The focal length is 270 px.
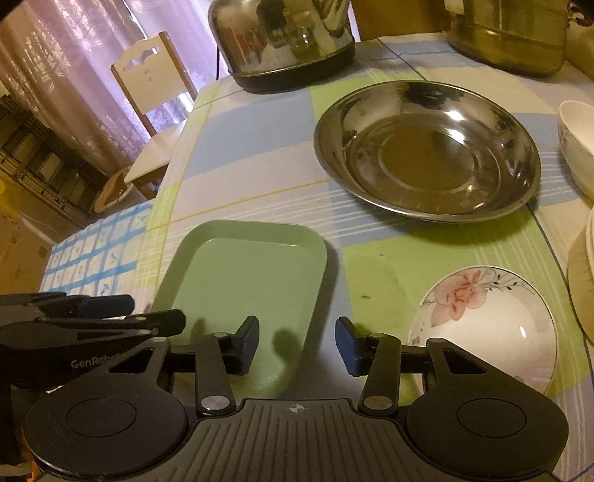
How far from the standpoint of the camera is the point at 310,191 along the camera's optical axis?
0.817 ft

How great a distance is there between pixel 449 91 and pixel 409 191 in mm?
154

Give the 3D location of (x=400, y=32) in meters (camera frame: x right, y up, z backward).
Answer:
(0.222, 0.479, -0.416)

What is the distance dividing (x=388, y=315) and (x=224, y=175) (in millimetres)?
231

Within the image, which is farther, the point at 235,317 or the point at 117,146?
the point at 117,146

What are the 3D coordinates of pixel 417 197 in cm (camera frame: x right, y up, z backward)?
(10.0, 4.8, -21.0)

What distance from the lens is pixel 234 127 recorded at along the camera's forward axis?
35.6 centimetres

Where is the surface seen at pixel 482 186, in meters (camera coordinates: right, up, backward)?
(0.160, 0.060, -0.193)

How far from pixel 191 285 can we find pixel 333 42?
1.249 feet

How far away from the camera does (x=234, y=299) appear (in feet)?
0.683

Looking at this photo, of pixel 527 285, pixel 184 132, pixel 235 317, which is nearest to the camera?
pixel 527 285

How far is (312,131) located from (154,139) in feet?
4.603

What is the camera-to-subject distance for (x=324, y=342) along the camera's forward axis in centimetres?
17.6

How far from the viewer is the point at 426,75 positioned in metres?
0.311

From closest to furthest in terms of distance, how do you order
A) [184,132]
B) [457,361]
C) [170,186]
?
[457,361]
[170,186]
[184,132]

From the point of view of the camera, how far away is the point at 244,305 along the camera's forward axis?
20.3 cm

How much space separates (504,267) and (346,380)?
139mm

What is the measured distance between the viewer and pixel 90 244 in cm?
85.0

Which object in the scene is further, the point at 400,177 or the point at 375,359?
the point at 400,177

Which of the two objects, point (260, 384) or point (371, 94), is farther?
point (371, 94)

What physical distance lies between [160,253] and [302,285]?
0.534 feet

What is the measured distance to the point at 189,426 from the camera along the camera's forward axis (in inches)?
1.89

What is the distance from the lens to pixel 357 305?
18.2cm
